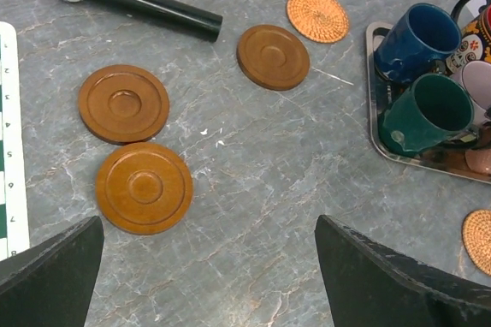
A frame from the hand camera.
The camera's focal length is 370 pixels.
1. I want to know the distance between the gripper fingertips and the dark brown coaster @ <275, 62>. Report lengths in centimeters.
43.9 cm
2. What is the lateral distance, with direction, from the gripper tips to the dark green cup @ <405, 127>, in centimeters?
25.7 cm right
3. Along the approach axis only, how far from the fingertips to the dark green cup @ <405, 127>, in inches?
11.1 in
